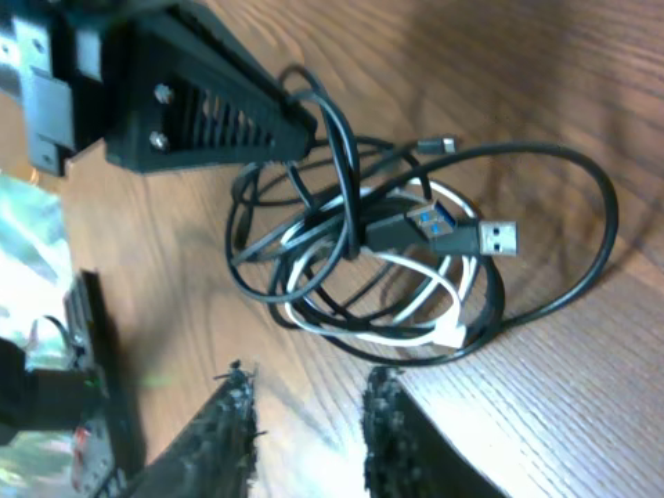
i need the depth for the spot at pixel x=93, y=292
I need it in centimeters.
57.1
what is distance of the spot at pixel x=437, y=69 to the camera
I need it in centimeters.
30.9
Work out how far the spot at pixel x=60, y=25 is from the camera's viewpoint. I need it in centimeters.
14.2
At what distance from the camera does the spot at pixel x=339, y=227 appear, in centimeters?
18.9
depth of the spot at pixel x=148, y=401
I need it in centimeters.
43.4
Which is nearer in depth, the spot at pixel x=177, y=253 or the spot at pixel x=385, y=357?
spot at pixel x=385, y=357
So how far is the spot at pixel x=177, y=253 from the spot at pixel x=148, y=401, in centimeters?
15.3
